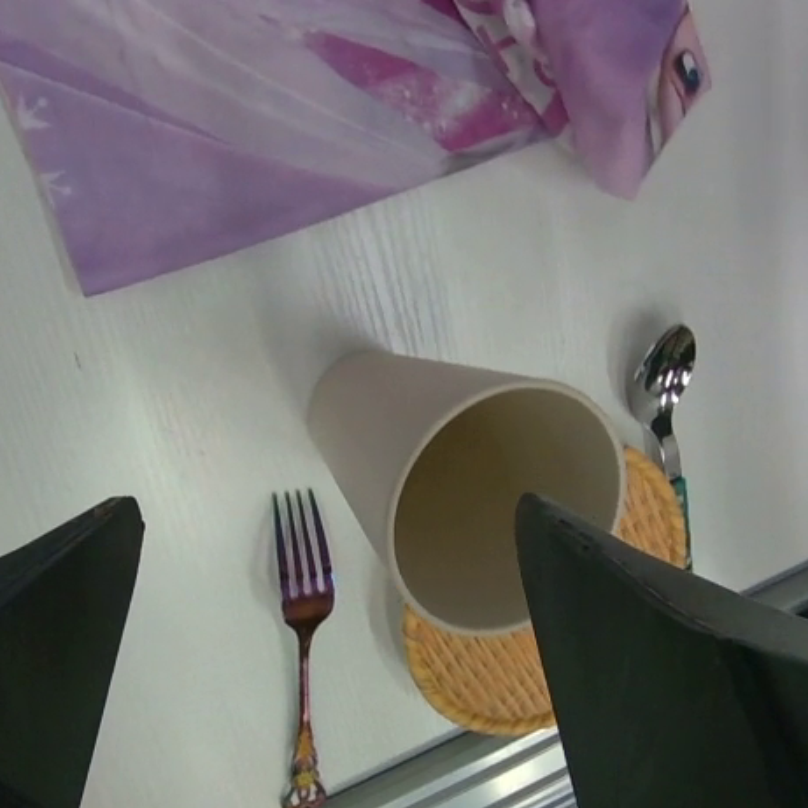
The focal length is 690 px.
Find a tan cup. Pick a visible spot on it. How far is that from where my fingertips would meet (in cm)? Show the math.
Where the fingertips would meet: pixel (325, 510), depth ≈ 14.9 cm
Tan cup: pixel (375, 421), depth ≈ 23.3 cm
Ahead = object depth − fingertip depth = 23.3 − 14.9 = 8.4 cm
Right of the fingertips ≈ 1.8 cm
Down from the fingertips ≈ -1.9 cm
Straight-line distance = √(ahead² + right² + down²) = √(8.4² + 1.8² + (-1.9)²) = 8.8 cm
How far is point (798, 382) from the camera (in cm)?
41.4
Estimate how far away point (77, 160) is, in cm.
26.2
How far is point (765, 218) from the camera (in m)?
0.37
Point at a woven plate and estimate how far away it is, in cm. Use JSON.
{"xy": [484, 682], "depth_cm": 38.2}
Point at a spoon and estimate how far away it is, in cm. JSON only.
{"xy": [659, 381], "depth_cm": 36.2}
